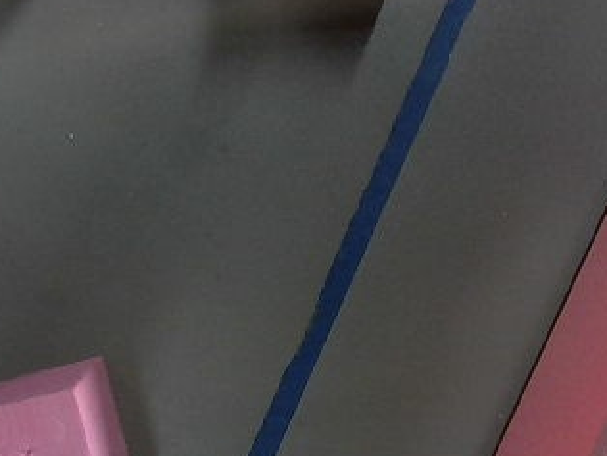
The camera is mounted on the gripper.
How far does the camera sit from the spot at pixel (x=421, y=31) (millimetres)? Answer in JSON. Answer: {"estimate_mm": 352}
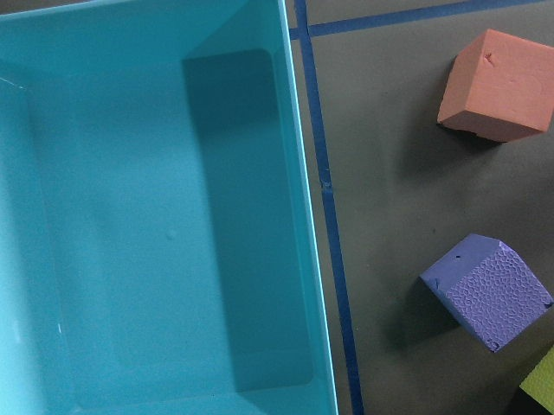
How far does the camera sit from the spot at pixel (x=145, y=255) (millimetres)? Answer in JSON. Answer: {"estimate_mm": 360}
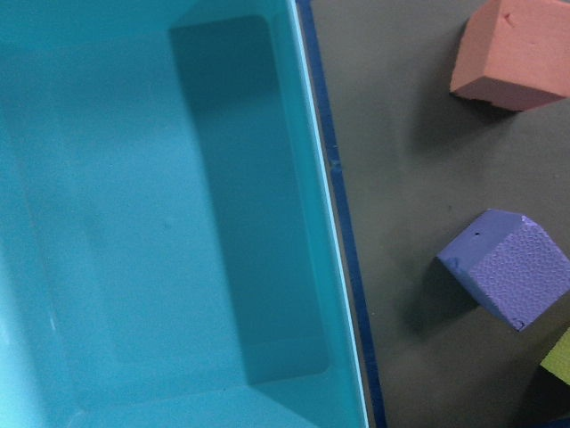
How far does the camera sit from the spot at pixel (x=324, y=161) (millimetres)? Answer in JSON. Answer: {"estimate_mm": 339}
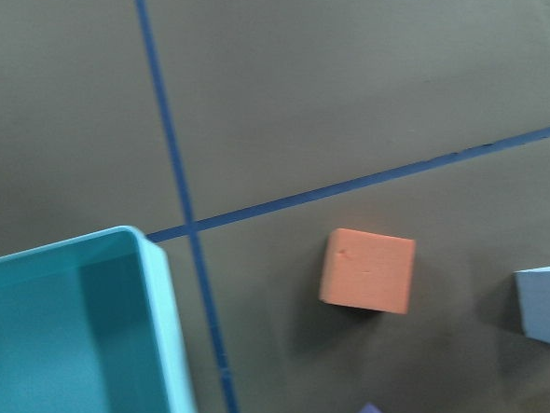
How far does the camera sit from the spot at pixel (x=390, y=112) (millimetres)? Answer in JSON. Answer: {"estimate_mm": 430}
